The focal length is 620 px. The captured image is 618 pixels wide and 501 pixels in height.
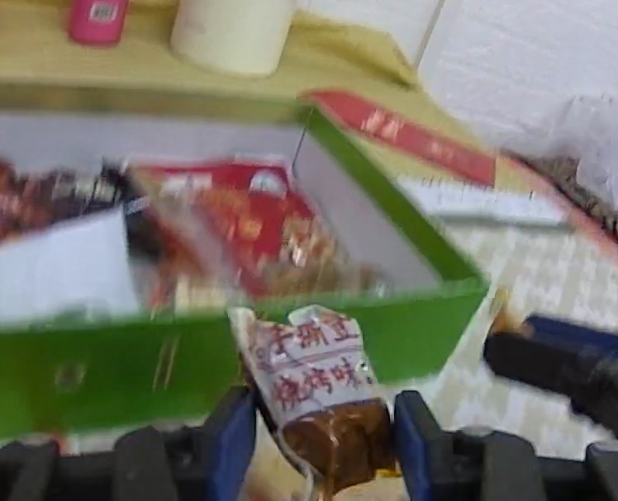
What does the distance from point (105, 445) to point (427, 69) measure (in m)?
0.791

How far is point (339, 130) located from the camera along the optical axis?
1.361ft

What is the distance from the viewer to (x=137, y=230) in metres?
0.319

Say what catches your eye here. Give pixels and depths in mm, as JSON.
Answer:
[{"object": "brown pack", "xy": [328, 406], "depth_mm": 141}]

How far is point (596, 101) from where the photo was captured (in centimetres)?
105.0

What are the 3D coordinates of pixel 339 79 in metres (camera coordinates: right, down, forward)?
(0.036, -0.212, 0.744)

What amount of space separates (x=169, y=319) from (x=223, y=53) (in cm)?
49.1

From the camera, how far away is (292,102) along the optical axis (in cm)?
43.0

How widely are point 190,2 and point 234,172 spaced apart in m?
0.307

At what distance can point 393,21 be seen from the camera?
0.824 m

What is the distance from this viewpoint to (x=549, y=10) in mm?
896

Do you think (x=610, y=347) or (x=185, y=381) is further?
(x=185, y=381)

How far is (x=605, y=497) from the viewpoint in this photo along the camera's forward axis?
78 millimetres

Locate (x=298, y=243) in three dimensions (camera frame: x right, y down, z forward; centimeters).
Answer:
(-0.6, -0.4, 38.4)

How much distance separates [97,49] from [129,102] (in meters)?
0.285

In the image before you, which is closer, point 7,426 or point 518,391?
point 7,426

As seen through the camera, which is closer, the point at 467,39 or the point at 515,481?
the point at 515,481

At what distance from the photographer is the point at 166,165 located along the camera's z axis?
0.411 m
